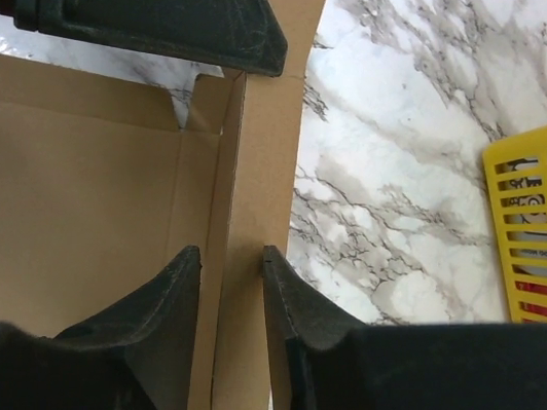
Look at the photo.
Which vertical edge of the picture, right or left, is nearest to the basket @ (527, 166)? right
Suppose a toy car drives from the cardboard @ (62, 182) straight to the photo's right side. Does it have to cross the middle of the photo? yes
